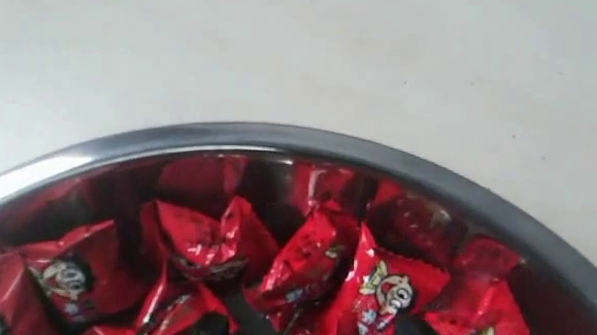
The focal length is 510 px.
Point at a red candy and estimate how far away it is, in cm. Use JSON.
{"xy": [80, 271], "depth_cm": 12.9}
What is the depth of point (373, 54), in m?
0.184
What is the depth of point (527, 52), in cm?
18.5
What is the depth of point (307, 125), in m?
0.174
